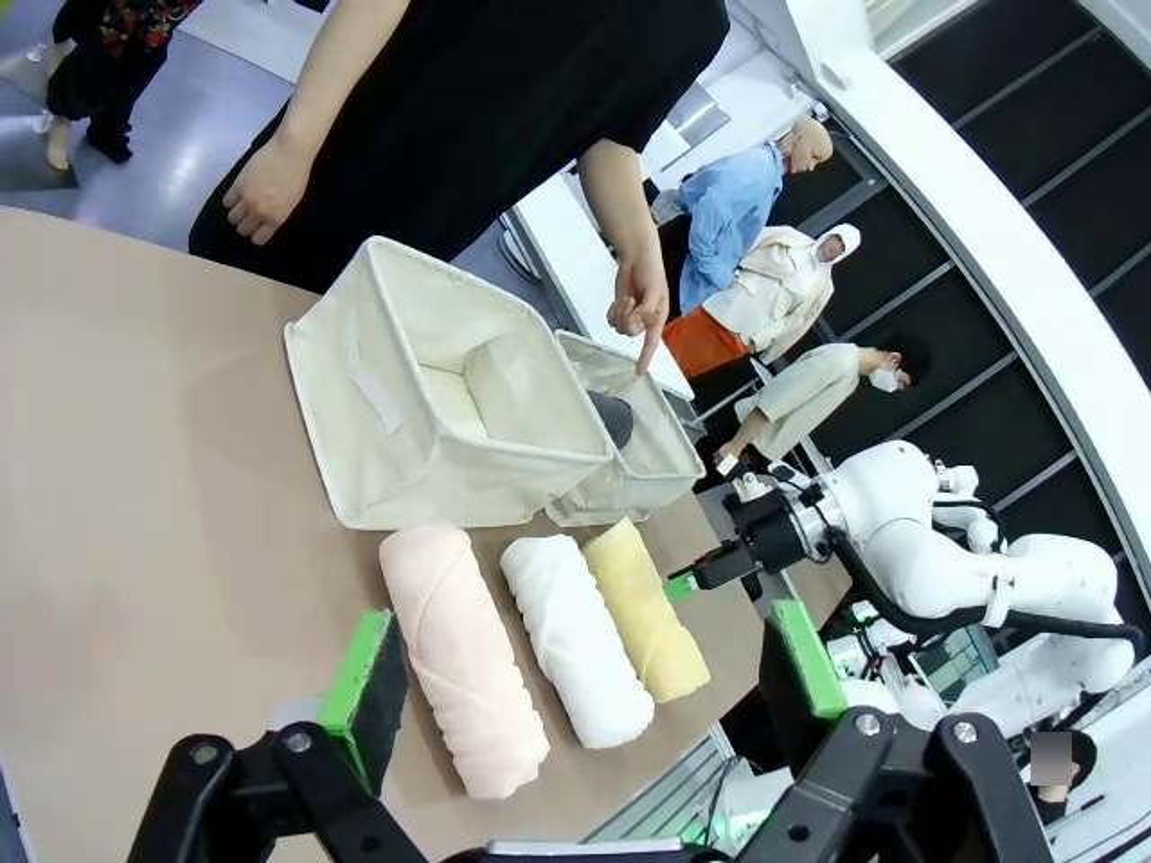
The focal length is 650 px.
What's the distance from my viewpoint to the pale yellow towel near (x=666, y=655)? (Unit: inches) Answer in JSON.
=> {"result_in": 27.4}
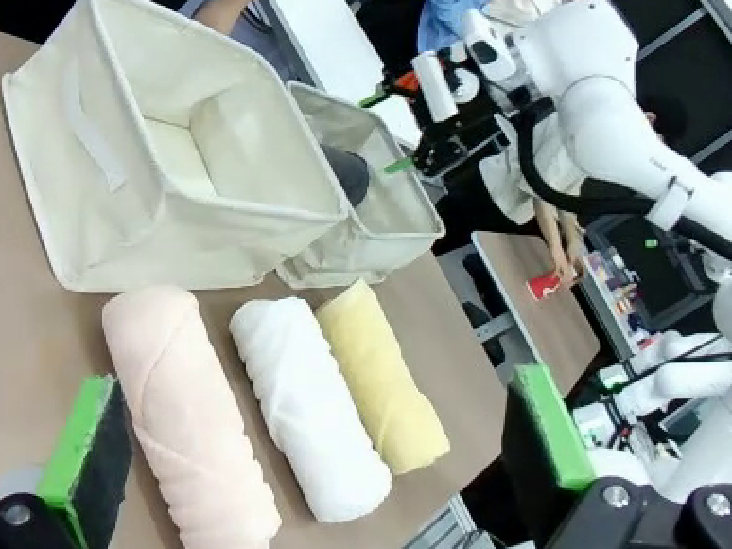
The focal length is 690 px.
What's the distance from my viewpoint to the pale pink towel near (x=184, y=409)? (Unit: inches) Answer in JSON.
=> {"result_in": 17.9}
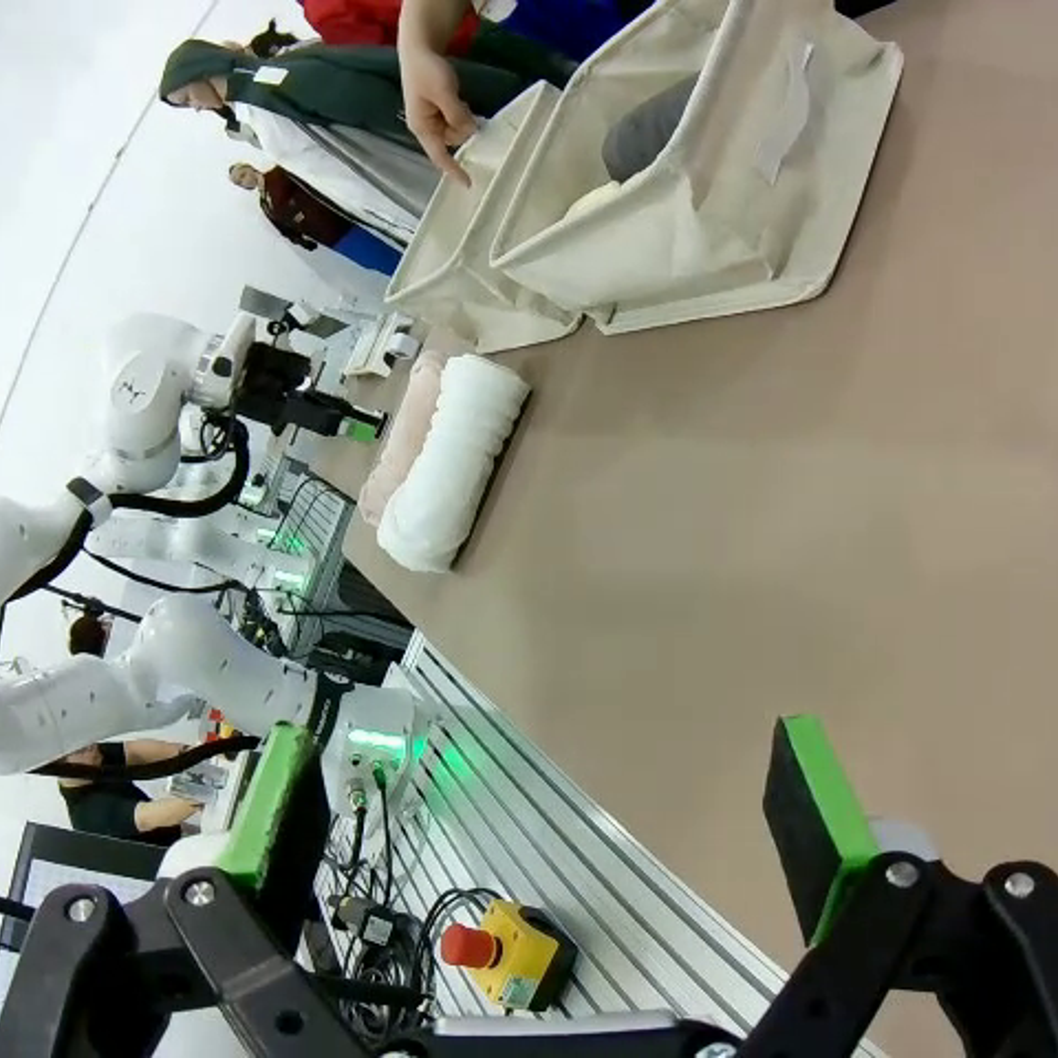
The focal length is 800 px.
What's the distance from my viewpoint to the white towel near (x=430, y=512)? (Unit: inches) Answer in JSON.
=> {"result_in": 28.8}
